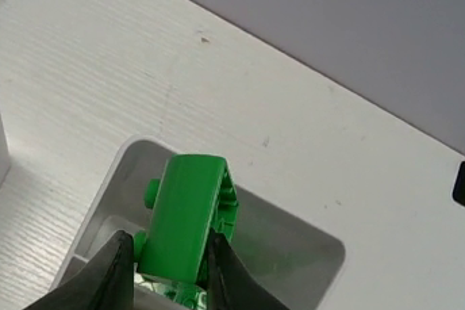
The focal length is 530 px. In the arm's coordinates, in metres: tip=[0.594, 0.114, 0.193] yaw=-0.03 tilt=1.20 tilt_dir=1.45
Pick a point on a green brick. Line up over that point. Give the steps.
Green brick: at (191, 199)
Spot straight below the gripper: (171, 245)
Gap right in the image ≈ 0.003 m
Gap up in the image ≈ 0.009 m
Image right, in the arm's axes = (cos(yaw), sin(yaw)) = (cos(-0.03), sin(-0.03)) = (1.000, -0.030)
Image up, in the arm's axes = (-sin(yaw), cos(yaw)) = (0.030, 1.000)
Move = gap right × image right + gap up × image up = 0.003 × (1.000, -0.030) + 0.009 × (0.030, 1.000) = (0.003, 0.009) m
Target = tip + move = (0.594, 0.114) + (0.003, 0.009) = (0.597, 0.123) m
Distance to move = √(0.003² + 0.009²) = 0.009 m
Already lined up (within 0.02 m)? 0.009 < 0.02, so yes
